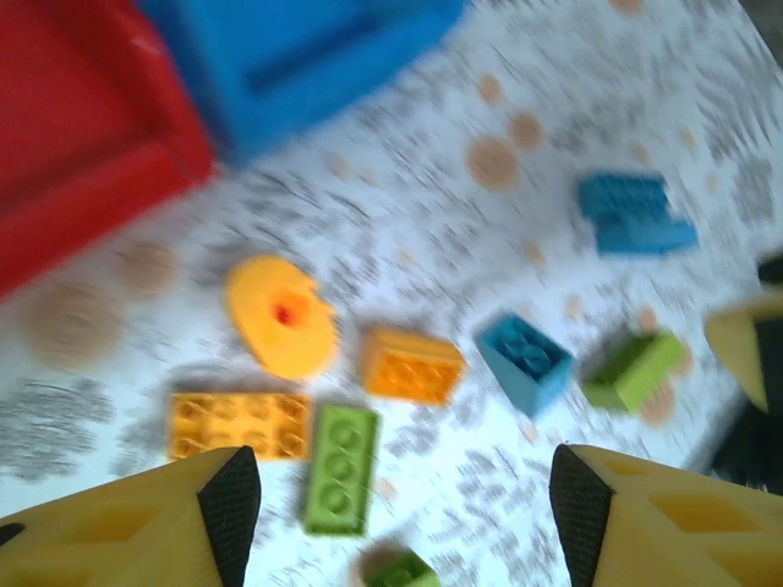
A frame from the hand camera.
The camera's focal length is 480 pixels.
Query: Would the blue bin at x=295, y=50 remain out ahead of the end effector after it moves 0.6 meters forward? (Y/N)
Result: N
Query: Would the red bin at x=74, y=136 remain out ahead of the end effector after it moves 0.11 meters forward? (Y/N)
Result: Y
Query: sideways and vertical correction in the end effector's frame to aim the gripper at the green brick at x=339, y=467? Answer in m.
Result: Left 0.032 meters, down 0.118 meters
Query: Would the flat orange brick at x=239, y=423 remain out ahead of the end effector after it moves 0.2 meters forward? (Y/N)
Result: N
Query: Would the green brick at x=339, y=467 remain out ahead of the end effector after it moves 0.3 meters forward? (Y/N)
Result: N
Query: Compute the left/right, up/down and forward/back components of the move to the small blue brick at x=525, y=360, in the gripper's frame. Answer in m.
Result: Right 0.074 meters, down 0.085 meters, forward 0.165 meters
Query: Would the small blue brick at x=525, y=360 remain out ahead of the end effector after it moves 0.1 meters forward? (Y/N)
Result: Y
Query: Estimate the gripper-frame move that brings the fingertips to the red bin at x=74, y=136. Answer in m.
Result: Left 0.163 meters, up 0.040 meters, forward 0.175 meters
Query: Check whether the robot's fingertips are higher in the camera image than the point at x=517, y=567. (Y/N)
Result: Y
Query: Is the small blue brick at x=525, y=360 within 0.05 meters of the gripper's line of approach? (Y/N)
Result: N
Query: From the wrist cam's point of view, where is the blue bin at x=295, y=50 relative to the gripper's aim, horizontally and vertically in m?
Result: Left 0.063 meters, up 0.079 meters
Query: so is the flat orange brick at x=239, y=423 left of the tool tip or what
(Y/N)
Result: Y
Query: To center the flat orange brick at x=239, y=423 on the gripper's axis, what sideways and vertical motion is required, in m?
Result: Left 0.076 meters, down 0.082 meters
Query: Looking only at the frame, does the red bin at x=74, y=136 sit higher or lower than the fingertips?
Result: Higher
